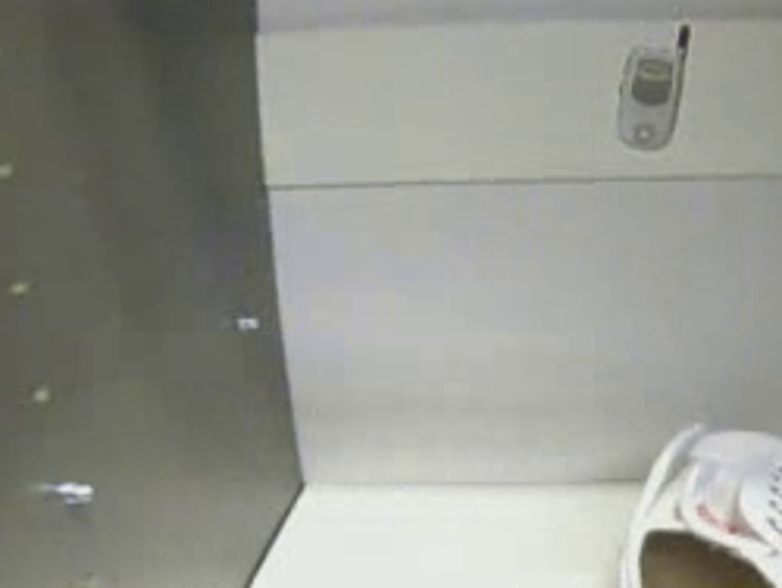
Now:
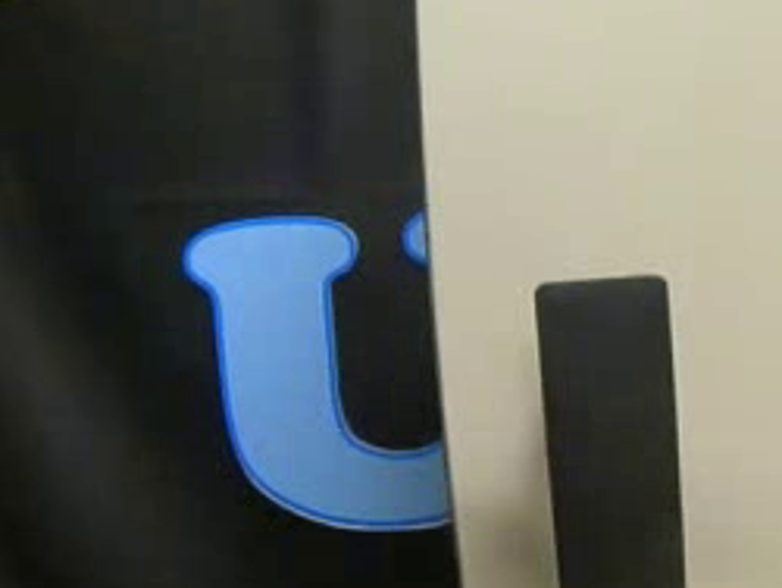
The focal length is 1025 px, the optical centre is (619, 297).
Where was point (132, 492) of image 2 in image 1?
out of view
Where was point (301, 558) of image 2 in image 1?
out of view
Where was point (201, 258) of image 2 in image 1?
out of view
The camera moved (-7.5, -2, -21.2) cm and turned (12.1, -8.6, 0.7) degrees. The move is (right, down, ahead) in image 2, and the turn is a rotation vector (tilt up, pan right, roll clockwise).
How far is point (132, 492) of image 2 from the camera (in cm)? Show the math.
In image 1: out of view, so can't triangulate
Depth ≈ 78.1 cm
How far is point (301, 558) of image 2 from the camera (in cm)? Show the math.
In image 1: out of view, so can't triangulate
Depth ≈ 79.0 cm
